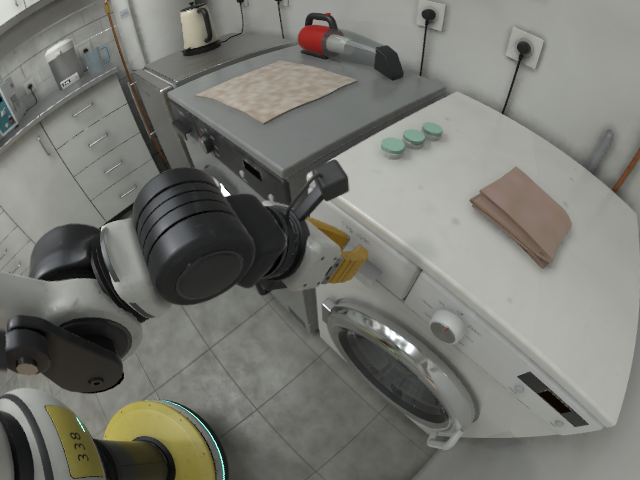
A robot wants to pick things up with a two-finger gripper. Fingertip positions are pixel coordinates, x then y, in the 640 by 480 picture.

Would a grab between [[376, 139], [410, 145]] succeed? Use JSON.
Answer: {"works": false, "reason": "slips"}

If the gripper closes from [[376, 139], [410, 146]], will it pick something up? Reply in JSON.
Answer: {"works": false, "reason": "slips"}

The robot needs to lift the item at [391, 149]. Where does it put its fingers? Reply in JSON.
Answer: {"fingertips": [[374, 148], [409, 155]]}

